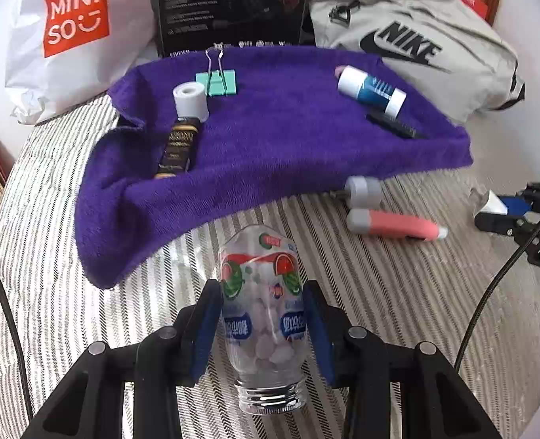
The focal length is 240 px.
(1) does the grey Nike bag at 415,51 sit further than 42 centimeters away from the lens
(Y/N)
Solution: N
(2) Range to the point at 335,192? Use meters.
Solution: 0.173
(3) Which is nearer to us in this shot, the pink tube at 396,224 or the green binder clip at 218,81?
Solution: pink tube
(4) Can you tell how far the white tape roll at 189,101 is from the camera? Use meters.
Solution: 0.179
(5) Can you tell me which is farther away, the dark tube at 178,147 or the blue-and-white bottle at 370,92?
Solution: blue-and-white bottle
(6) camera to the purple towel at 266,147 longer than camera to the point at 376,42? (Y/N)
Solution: N
